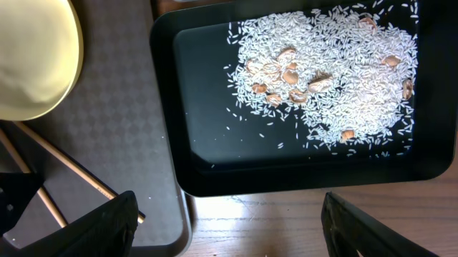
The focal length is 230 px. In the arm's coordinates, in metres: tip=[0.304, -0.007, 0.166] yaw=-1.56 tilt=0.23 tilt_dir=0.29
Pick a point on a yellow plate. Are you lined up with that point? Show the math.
Yellow plate: at (40, 28)
Going straight down, the gripper lands at: (237, 126)
Error right in the image ≈ -0.223 m
Error up in the image ≈ 0.110 m
Image right, in the arm's axes = (cos(yaw), sin(yaw)) = (cos(-1.56), sin(-1.56)) = (0.011, -1.000)
Image up, in the arm's axes = (-sin(yaw), cos(yaw)) = (1.000, 0.011)
Move = error right * image right + error up * image up = -0.223 * (0.011, -1.000) + 0.110 * (1.000, 0.011) = (0.108, 0.224) m
New position = tip + move = (0.304, -0.007) + (0.108, 0.224) = (0.412, 0.217) m
Distance to move = sqrt(0.108^2 + 0.224^2) = 0.249 m
Lined up (within 0.02 m)? 0.249 >= 0.02, so no
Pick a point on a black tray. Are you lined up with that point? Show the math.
Black tray: at (191, 50)
Going straight down, the gripper lands at: (237, 126)
Error right in the image ≈ -0.051 m
Error up in the image ≈ 0.085 m
Image right, in the arm's axes = (cos(yaw), sin(yaw)) = (cos(-1.56), sin(-1.56)) = (0.011, -1.000)
Image up, in the arm's axes = (-sin(yaw), cos(yaw)) = (1.000, 0.011)
Move = error right * image right + error up * image up = -0.051 * (0.011, -1.000) + 0.085 * (1.000, 0.011) = (0.084, 0.052) m
New position = tip + move = (0.304, -0.007) + (0.084, 0.052) = (0.388, 0.045) m
Distance to move = sqrt(0.084^2 + 0.052^2) = 0.099 m
Lined up (within 0.02 m)? 0.099 >= 0.02, so no
